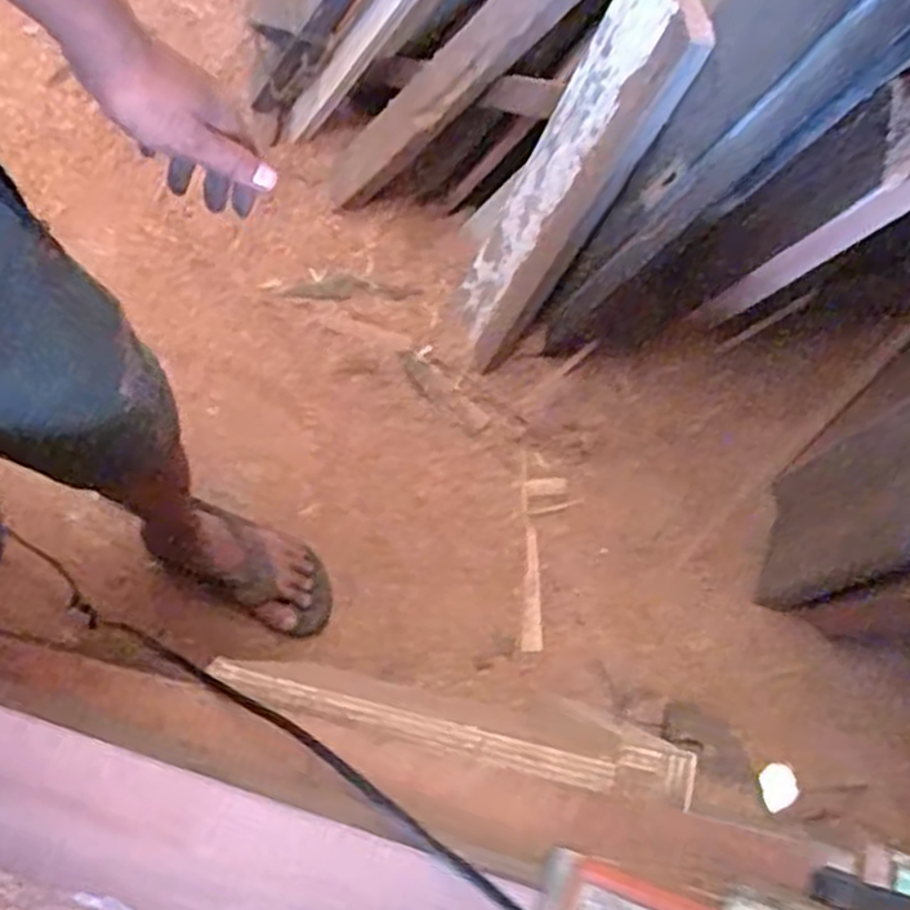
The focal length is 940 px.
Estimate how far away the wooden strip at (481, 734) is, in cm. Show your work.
Edges: (213, 658), (693, 788)
Physical span ≈ 28.8 cm
Span in the image = √((693 − 213)² + (788 − 658)²) = 497 px
Depth = focal length × physical span ÷ span in the image = 940 × 28.8 ÷ 497 = 54.5 cm
